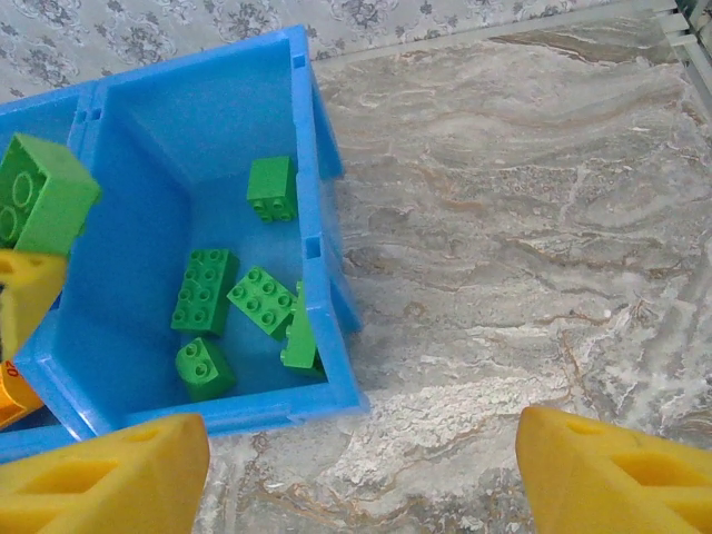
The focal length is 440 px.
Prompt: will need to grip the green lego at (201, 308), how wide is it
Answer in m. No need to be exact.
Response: 0.03

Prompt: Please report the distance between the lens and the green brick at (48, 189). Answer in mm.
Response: 154

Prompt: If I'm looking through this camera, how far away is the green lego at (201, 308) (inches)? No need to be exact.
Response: 12

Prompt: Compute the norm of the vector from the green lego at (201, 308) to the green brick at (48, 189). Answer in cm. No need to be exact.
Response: 16

